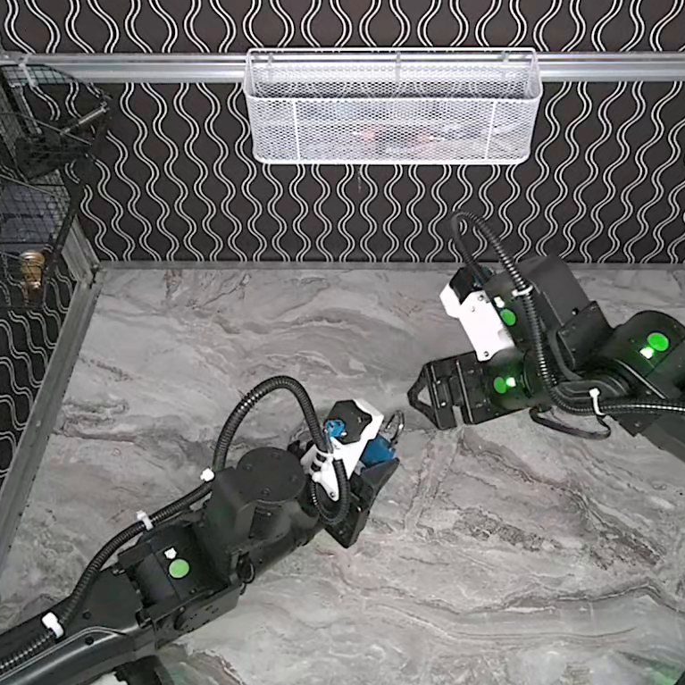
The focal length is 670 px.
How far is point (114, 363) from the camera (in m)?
1.089
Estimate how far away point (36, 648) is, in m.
0.464
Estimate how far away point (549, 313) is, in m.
0.514
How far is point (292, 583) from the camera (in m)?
0.872
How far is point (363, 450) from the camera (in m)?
0.616
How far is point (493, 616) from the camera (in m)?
0.845
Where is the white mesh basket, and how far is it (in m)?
(488, 121), 0.883 m
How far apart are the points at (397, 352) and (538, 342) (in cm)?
58.2
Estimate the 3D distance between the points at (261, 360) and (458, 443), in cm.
34.7
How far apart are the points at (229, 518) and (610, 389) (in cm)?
30.2
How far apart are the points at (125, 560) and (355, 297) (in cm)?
72.0
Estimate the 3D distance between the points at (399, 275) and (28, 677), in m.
0.882
